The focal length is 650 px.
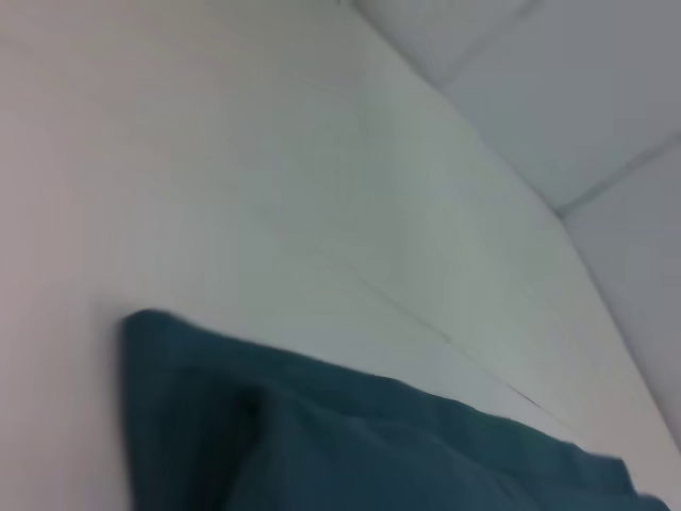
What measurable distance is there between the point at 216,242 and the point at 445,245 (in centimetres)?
31.7

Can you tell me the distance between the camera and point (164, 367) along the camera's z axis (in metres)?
0.236

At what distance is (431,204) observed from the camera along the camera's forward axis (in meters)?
0.631

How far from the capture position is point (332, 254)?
0.406 meters

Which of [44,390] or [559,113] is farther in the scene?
[559,113]

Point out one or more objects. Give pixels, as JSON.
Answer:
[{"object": "shirt", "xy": [351, 437]}]

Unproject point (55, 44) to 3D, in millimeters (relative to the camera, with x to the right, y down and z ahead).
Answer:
(-133, -104, 313)

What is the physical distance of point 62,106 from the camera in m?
0.289

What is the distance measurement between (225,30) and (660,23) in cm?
71.3

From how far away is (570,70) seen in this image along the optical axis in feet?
3.173

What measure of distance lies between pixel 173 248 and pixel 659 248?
36.22 inches

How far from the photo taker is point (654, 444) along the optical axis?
0.786 m

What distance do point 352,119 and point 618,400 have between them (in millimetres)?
460

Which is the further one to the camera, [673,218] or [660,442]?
[673,218]

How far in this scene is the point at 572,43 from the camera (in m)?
0.936

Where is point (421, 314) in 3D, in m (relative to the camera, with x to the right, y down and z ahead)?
(0.063, 0.039, 0.460)

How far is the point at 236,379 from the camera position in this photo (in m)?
0.264
